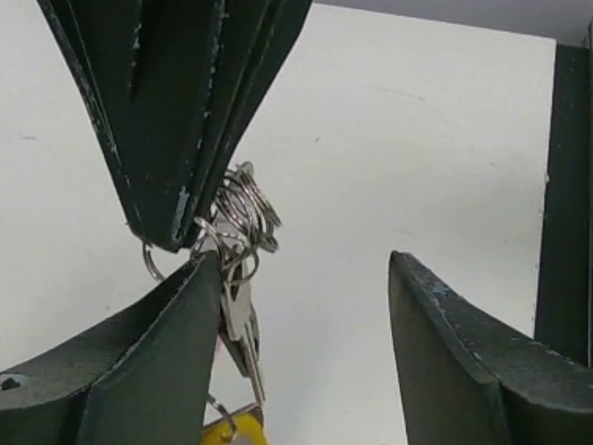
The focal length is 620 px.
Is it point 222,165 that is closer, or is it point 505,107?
point 222,165

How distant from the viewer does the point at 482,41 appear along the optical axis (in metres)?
0.592

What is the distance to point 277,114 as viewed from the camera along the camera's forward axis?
52.1 centimetres

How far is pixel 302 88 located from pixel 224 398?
29.6 cm

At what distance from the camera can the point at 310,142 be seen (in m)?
0.495

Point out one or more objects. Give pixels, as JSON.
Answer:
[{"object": "keyring", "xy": [249, 202]}, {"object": "keys", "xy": [244, 335]}]

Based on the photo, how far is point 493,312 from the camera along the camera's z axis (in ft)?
1.261

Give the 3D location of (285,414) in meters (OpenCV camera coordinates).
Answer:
(-0.006, 0.105, 0.343)

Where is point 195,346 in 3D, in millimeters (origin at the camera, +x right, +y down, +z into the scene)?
(-20, 24, 122)

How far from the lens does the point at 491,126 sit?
50.4 centimetres

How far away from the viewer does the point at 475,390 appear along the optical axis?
7.4 centimetres

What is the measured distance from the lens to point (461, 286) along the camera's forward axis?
1.304ft

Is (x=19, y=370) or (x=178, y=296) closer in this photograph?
(x=19, y=370)

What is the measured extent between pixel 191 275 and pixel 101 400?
0.058 metres

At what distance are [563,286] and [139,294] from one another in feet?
0.901

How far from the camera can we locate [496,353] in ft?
0.284

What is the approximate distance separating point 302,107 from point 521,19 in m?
0.292

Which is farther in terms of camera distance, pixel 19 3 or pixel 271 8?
pixel 19 3
